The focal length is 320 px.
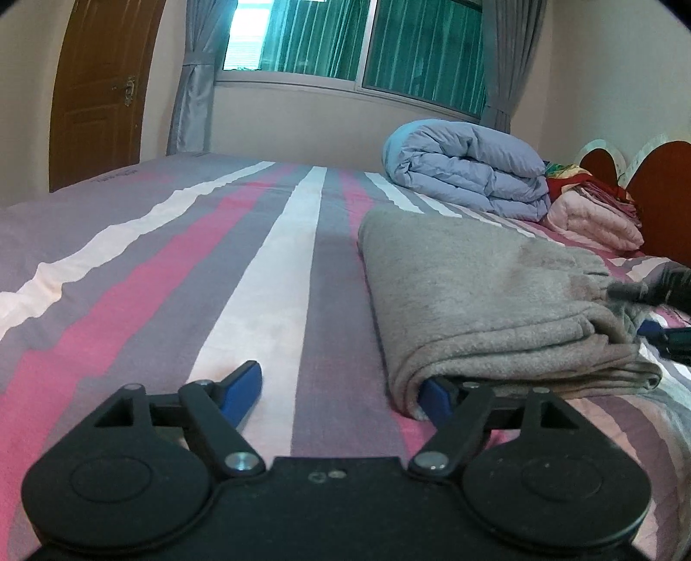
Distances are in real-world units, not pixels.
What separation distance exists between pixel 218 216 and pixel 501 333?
35.9 centimetres

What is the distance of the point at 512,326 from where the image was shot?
13.4 cm

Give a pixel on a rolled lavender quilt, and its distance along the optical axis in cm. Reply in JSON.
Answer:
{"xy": [471, 171], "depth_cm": 84.3}

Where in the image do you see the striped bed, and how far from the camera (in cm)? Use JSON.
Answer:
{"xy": [173, 268], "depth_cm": 23.6}

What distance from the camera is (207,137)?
1398mm

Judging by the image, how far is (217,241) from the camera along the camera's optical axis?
30.6cm

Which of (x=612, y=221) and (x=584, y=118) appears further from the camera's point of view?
(x=584, y=118)

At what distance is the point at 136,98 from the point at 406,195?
1.57m

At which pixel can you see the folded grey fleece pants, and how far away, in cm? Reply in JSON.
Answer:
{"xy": [488, 294], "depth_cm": 16.1}

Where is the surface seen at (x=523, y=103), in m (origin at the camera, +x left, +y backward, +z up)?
(-1.099, -1.474, 1.125)

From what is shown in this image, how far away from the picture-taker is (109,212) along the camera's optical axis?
1.160 ft

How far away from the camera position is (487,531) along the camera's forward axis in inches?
1.52

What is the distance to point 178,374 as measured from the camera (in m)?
0.14

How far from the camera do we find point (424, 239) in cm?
22.3

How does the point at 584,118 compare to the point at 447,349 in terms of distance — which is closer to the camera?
the point at 447,349

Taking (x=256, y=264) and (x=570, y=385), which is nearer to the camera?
(x=570, y=385)

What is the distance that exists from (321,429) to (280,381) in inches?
1.26

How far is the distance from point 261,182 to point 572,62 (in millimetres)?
1964

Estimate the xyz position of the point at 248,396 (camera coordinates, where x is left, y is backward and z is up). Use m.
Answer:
(0.037, -0.121, -0.043)

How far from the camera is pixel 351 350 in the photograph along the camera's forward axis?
174 mm
